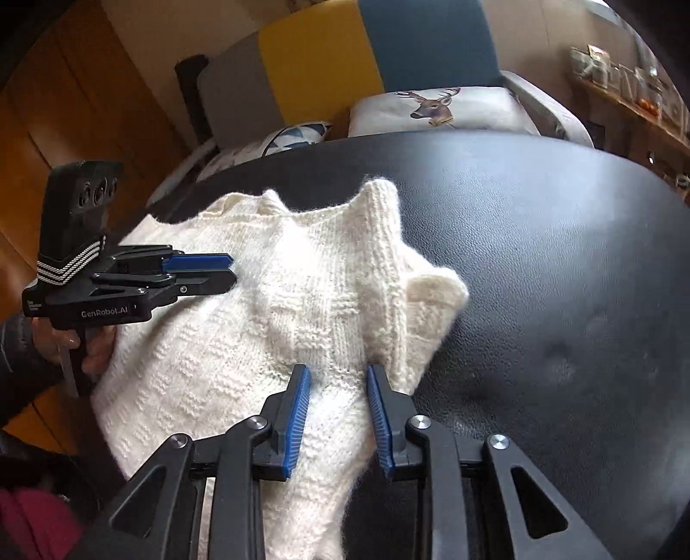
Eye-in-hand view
camera to the spot at (x=434, y=124) distance pls

~46 cm

Let me check the distance from the spot at (x=469, y=448) to the spot at (x=360, y=268).

~10 cm

Need to know the nearer one: the spot at (x=469, y=448) or the spot at (x=225, y=424).

the spot at (x=469, y=448)

